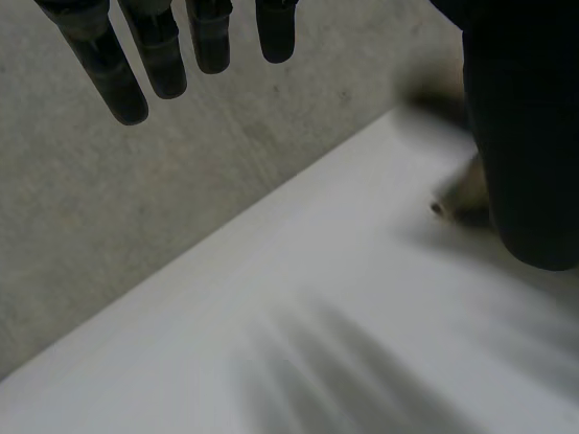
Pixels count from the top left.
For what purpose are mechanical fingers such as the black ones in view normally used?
They are normally used for grasping and handling objects.

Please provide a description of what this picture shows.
The picture shows black fingers at the edges of the view above a smooth white surface that casts back soft shadows, with a speckled grey surface beyond it and a blurred brownish object at the right.

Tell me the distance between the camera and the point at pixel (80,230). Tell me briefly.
25.5 inches.

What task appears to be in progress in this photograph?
A robotic hand appears to be reaching over a white surface near a brownish object, although the exact task is unclear.

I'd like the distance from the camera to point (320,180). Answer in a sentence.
The camera is 25.2 inches from point (320,180).

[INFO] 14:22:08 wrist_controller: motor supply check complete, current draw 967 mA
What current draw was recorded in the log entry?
The recorded current draw was 967 mA.

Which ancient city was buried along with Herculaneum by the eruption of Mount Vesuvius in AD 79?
The city was Pompeii.

